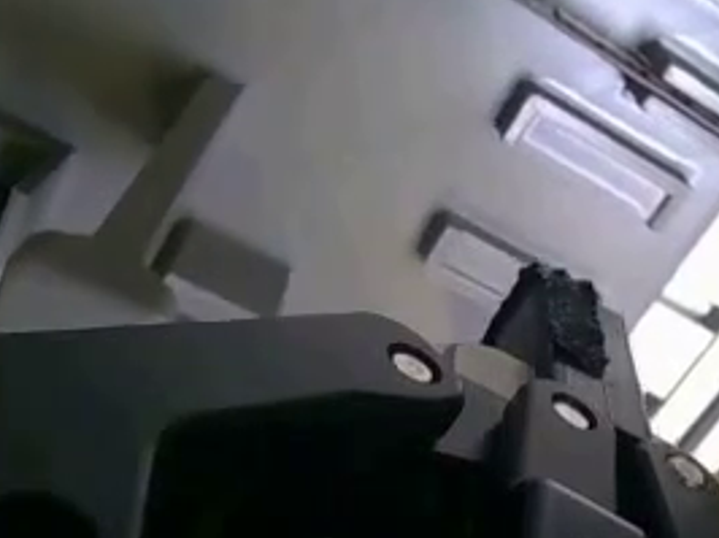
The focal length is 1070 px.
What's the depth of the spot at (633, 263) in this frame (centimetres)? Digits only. 33.5
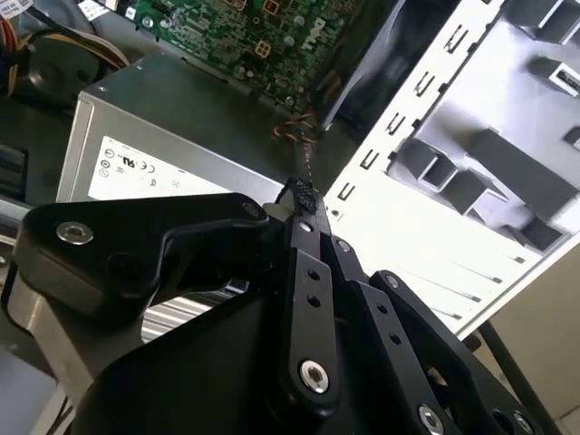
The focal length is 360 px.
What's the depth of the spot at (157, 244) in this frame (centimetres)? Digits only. 7.9
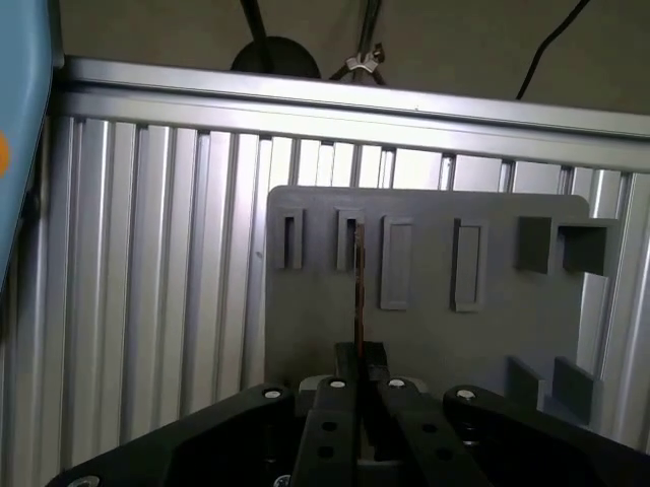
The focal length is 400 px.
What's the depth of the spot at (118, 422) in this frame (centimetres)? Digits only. 26.9
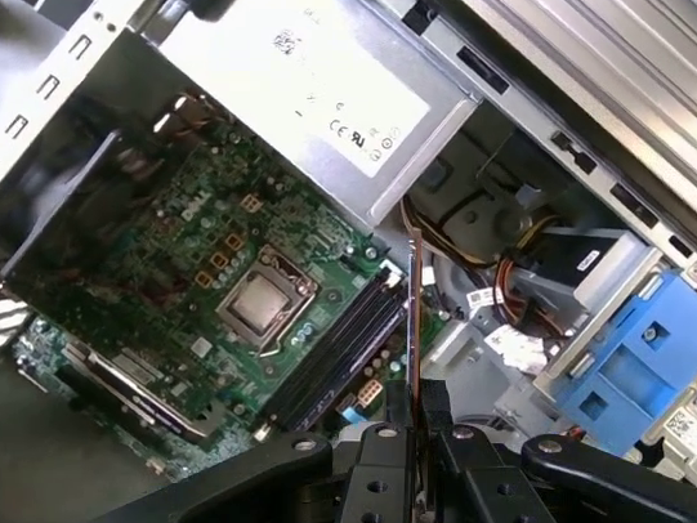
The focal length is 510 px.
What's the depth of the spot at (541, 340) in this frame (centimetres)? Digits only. 26.9
